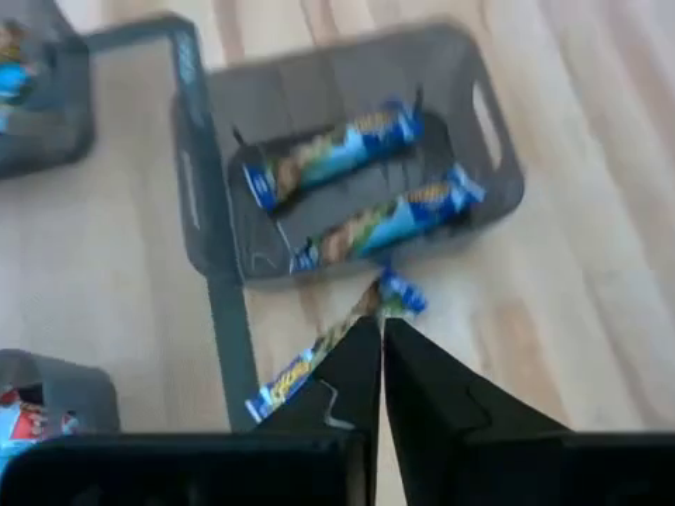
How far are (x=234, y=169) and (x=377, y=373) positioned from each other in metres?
0.303

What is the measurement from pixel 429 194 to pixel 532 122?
0.114 m

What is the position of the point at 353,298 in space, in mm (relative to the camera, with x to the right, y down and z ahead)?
(11, 33, 324)

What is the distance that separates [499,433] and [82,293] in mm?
356

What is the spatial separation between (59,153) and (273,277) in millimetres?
202

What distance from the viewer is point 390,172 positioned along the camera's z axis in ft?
1.126

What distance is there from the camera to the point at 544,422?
60 mm

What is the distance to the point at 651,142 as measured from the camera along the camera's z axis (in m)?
0.339

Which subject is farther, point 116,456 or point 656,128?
point 656,128

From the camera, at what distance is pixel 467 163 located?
33.0 centimetres

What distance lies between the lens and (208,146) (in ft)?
1.186

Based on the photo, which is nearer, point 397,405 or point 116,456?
point 116,456

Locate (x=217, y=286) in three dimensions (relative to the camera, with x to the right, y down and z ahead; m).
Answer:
(-0.088, 0.024, 0.334)

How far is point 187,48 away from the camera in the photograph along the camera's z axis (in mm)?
392

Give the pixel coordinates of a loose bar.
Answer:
(333,338)

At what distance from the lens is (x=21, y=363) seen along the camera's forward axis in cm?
27.2

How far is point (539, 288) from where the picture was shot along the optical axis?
317 millimetres

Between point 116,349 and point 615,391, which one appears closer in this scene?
point 615,391
